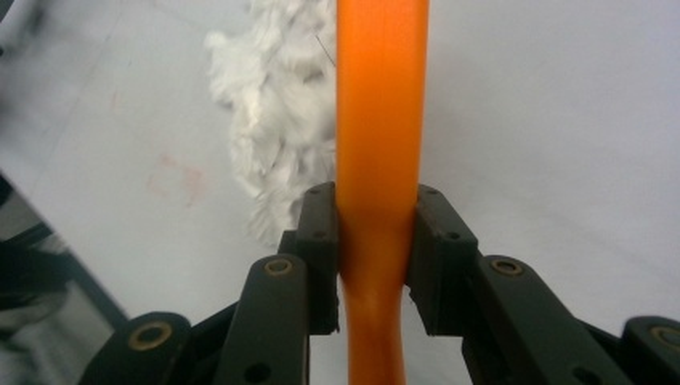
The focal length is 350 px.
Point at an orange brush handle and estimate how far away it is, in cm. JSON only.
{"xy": [384, 24], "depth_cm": 7.8}
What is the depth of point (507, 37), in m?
0.17
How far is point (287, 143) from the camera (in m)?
0.21
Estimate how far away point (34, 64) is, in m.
0.31
